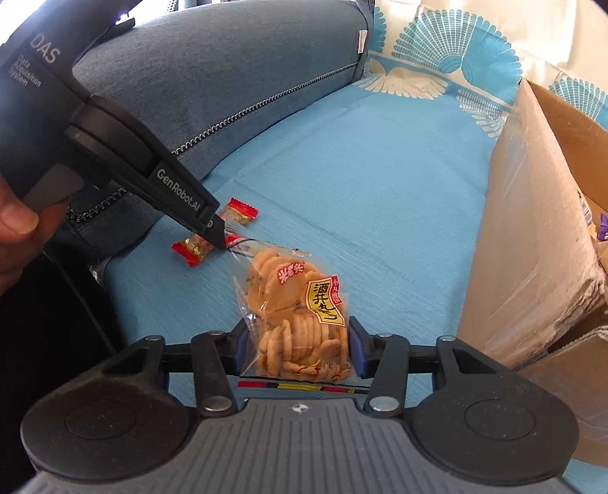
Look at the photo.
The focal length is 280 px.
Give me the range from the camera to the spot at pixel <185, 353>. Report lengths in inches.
3.4 inches.
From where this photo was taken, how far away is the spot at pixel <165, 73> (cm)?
19.4 centimeters.
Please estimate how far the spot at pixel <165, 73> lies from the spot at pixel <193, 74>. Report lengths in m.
0.032 meters.
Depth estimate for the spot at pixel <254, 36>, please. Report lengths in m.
0.253 meters.
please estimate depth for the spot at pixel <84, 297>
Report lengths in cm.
14.7 centimeters.
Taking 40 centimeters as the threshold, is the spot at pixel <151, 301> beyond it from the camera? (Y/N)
N.
